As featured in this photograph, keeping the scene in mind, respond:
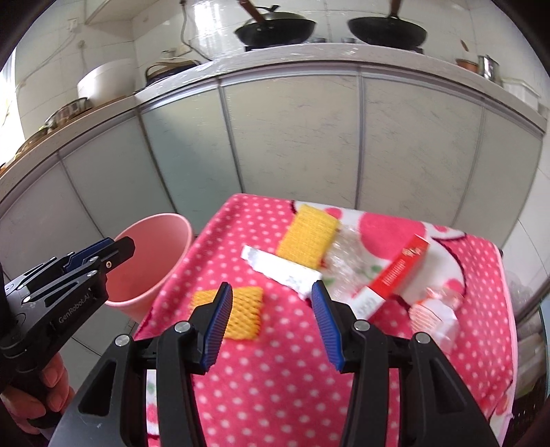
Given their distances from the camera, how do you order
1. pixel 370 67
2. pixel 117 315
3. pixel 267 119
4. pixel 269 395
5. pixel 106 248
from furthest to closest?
pixel 117 315, pixel 267 119, pixel 370 67, pixel 269 395, pixel 106 248

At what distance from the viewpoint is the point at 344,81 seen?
1.350ft

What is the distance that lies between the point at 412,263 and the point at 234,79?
606mm

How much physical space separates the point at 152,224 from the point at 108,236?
14.29 inches

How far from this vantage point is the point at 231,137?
0.61m

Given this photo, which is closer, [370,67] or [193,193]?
[370,67]

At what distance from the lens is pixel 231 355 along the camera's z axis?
0.615 ft

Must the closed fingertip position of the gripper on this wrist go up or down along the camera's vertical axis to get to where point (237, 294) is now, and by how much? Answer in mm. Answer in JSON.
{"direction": "down", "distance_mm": 31}

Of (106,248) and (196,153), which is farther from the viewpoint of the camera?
(196,153)

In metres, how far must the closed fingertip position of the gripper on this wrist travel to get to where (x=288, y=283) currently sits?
0.10

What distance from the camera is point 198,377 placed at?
0.550 ft

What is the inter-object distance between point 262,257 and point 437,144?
1.895 ft

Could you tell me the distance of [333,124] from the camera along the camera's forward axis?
50.4cm

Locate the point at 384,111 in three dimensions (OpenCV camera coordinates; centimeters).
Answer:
(28.9, -31.7, 43.0)

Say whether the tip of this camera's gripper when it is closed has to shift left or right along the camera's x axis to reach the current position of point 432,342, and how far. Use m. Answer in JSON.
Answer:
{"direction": "right", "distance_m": 0.062}

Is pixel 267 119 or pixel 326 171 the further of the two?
pixel 326 171

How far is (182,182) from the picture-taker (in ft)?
2.59

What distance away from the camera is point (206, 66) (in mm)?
445

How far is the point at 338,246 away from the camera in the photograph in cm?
22.9

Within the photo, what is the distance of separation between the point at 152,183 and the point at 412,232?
887 mm

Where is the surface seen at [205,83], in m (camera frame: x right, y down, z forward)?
(-0.207, -0.451, 0.496)

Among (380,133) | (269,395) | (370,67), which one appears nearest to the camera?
(269,395)

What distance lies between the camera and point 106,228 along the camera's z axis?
560 millimetres

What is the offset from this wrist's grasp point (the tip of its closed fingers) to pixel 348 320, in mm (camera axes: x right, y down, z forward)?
(31, 1, -48)

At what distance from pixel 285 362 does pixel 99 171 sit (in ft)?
2.46

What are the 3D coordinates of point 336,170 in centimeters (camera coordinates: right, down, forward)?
(18.6, -18.8, 59.3)

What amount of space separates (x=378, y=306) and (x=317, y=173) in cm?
51.8
